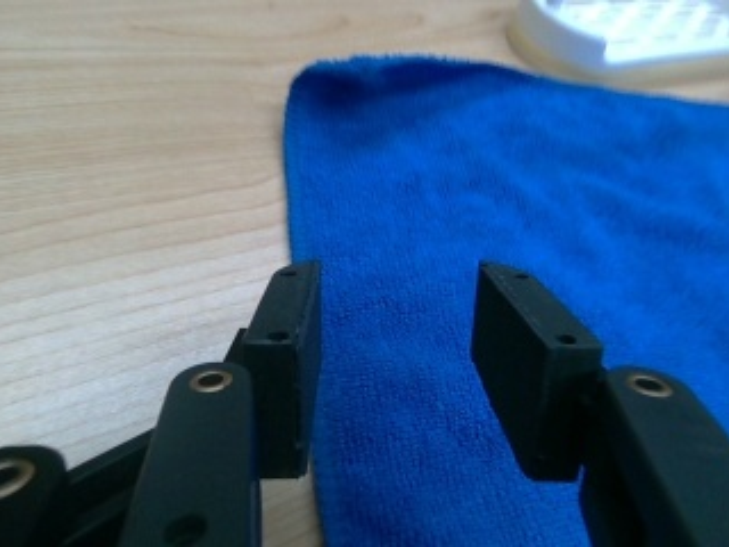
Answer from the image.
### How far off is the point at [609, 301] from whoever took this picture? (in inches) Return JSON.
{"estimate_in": 6.8}

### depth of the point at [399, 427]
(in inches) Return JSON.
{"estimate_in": 5.3}

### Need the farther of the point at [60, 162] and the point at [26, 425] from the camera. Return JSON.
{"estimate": "point at [60, 162]"}

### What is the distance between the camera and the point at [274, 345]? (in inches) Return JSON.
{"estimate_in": 2.9}

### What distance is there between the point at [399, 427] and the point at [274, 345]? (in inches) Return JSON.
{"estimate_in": 2.9}

